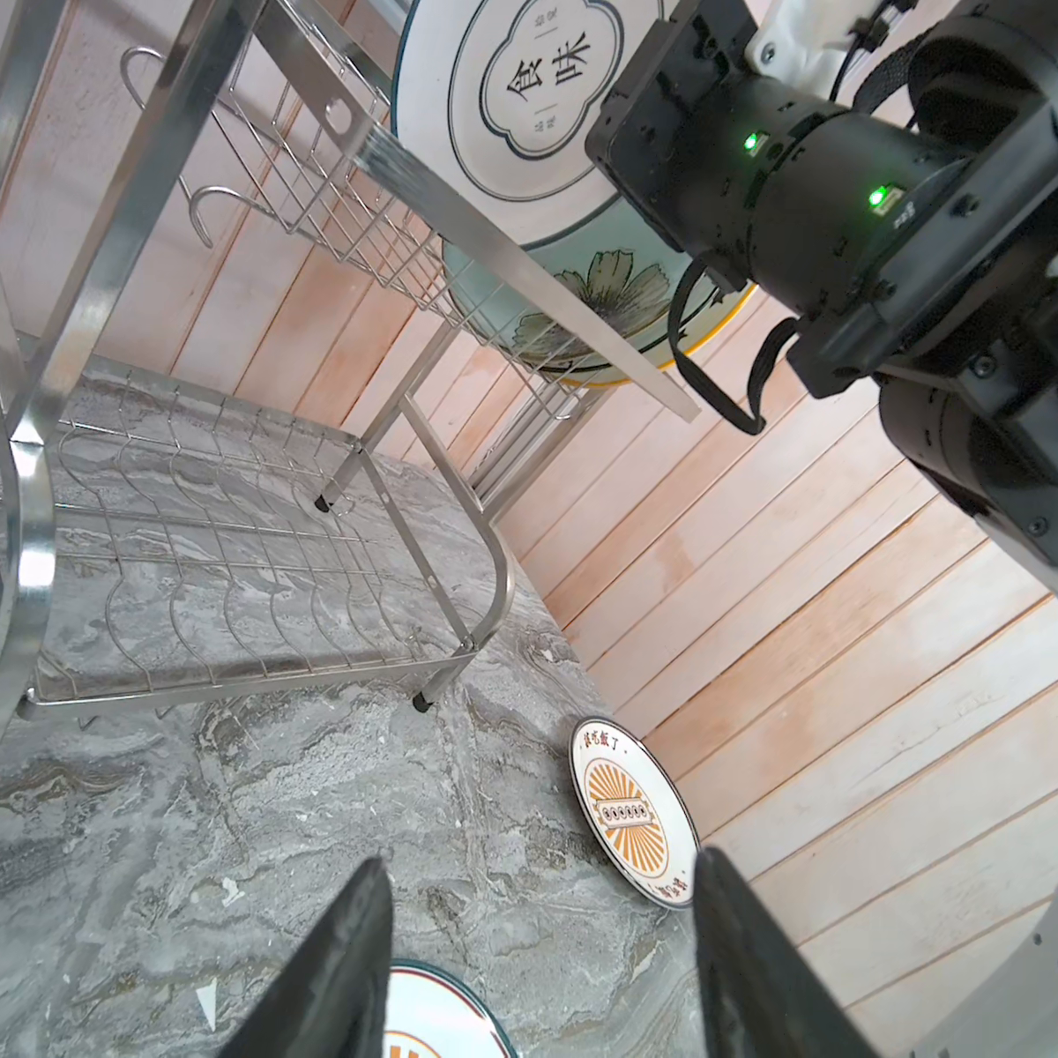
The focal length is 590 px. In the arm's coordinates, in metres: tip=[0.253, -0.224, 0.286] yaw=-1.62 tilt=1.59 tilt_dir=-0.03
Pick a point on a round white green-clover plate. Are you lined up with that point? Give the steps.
Round white green-clover plate: at (517, 93)
Spot straight below the gripper: below the image
Offset right in the image ≈ -0.108 m
Offset up in the image ≈ 0.317 m
Image right, in the arm's axes = (cos(yaw), sin(yaw)) = (cos(-1.62), sin(-1.62)) = (-0.049, -0.999)
Image up, in the arm's axes = (-sin(yaw), cos(yaw)) = (0.999, -0.049)
Move = offset right * image right + offset up * image up = -0.108 * (-0.049, -0.999) + 0.317 * (0.999, -0.049) = (0.322, 0.092) m
New position = tip + move = (0.253, -0.224) + (0.322, 0.092) = (0.575, -0.132) m
Length of the move = sqrt(0.322^2 + 0.092^2) = 0.335 m
Lined up (within 0.02 m)? 0.335 >= 0.02, so no
